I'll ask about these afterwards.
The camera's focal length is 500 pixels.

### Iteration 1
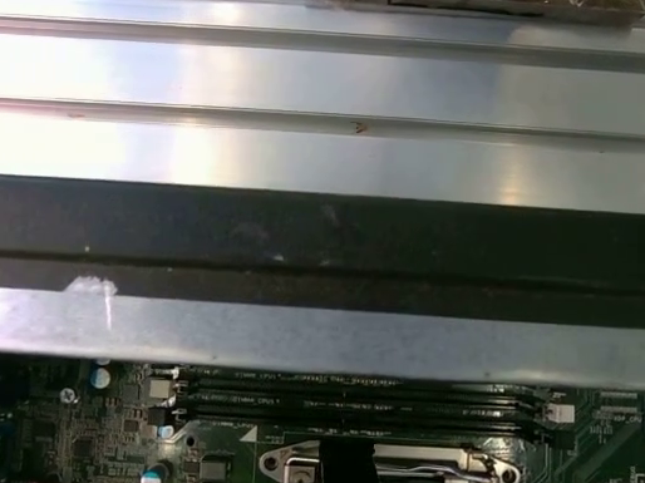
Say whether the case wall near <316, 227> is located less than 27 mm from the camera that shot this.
No

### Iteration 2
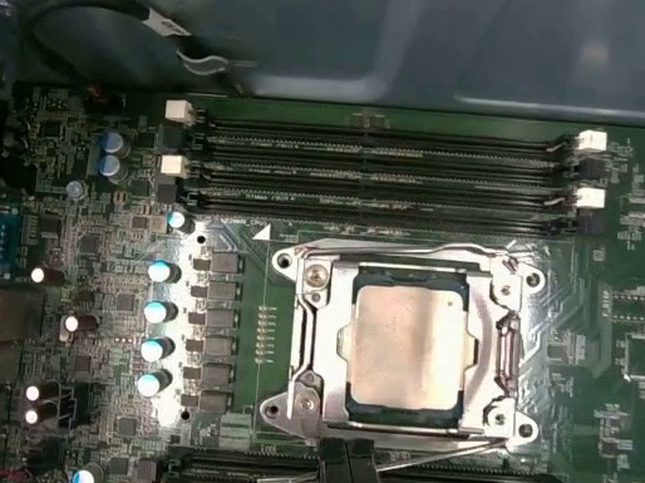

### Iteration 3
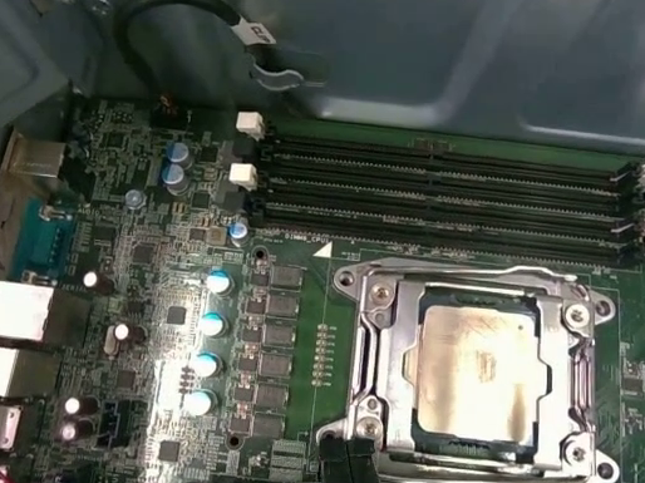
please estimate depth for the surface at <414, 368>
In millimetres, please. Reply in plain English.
Its depth is about 167 mm.
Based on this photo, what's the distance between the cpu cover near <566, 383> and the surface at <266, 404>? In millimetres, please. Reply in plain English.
Roughly 102 mm.
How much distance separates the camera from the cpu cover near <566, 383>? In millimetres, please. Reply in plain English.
Estimated at 167 mm.
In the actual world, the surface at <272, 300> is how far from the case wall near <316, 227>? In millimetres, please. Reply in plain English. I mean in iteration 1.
Estimated: 9 mm.
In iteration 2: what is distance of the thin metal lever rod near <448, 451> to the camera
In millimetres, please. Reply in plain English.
178 mm, roughly.
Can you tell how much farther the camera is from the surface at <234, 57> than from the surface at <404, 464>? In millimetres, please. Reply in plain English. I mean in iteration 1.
Estimated 53 mm.
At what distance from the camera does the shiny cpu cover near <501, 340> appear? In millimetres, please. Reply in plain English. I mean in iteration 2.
I'd say 180 mm.
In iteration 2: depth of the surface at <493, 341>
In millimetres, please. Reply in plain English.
Roughly 179 mm from the viewpoint.
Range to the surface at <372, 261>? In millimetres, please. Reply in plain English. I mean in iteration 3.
It's 183 mm away.
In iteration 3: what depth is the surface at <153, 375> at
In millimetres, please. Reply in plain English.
I'd estimate 170 mm.
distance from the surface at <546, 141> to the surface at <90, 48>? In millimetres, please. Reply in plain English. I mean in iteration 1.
Just about 222 mm.
